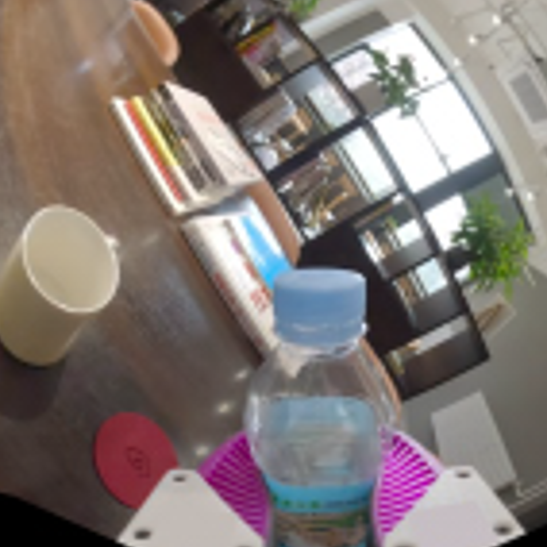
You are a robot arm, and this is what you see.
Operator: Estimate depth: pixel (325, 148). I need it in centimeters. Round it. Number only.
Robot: 148
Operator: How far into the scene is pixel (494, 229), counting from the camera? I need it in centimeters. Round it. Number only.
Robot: 150
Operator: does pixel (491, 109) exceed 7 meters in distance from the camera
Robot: no
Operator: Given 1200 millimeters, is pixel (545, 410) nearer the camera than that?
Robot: no
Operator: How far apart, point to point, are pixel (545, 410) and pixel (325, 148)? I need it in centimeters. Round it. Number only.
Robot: 339
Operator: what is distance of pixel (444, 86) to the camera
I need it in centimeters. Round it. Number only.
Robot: 469
